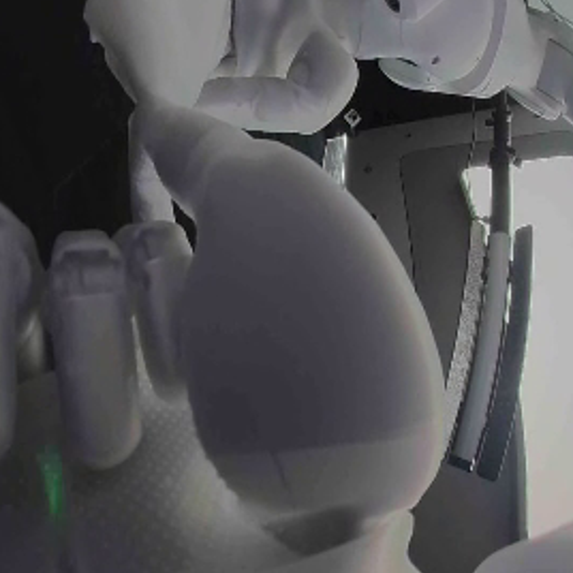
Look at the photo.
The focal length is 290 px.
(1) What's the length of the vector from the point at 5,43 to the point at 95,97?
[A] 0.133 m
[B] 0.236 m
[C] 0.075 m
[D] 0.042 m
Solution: [B] 0.236 m
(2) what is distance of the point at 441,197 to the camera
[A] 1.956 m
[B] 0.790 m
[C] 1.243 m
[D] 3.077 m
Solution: [A] 1.956 m
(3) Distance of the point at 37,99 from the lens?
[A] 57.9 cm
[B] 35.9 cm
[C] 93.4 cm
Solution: [B] 35.9 cm
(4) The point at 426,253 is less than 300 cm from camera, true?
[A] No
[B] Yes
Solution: [B] Yes
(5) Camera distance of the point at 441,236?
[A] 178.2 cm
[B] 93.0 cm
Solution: [A] 178.2 cm
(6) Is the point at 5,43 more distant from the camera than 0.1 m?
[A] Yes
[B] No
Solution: [A] Yes
